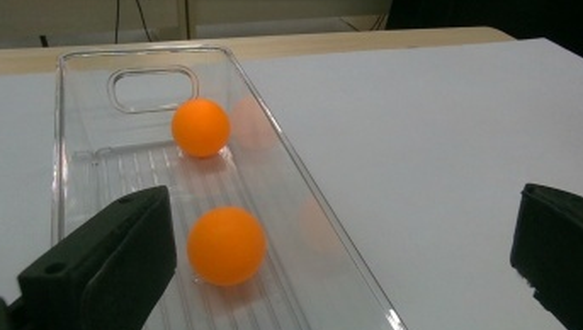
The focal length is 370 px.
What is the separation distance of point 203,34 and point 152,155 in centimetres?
135.4

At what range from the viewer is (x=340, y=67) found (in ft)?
1.352

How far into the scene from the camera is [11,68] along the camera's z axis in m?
0.370

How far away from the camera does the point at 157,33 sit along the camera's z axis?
144.1 cm

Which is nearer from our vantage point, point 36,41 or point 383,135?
point 383,135

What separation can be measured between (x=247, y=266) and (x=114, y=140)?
0.155 meters

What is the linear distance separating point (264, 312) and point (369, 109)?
0.228 metres

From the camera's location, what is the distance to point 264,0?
1530mm

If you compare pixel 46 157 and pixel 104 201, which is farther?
pixel 46 157

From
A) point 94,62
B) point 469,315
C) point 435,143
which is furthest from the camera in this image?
point 435,143

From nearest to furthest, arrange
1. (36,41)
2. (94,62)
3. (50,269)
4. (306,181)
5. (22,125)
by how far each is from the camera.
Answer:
(50,269) < (306,181) < (94,62) < (22,125) < (36,41)

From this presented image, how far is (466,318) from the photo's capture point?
0.203 meters

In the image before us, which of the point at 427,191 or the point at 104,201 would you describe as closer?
the point at 104,201

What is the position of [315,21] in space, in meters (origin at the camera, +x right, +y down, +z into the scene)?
(0.107, -0.631, 1.639)

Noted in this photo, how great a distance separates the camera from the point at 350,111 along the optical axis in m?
0.349

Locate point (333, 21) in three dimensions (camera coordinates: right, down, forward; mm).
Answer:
(192, -638, 1655)

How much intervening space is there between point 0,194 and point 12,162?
0.029 meters

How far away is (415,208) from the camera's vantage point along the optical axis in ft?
0.868

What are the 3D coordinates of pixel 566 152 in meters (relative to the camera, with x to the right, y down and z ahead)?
(0.270, -0.013, 0.348)

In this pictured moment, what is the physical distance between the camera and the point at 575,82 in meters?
0.475

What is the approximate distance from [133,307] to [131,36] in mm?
1504

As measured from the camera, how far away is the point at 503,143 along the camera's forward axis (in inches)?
13.59

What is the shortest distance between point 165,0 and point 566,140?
1387mm
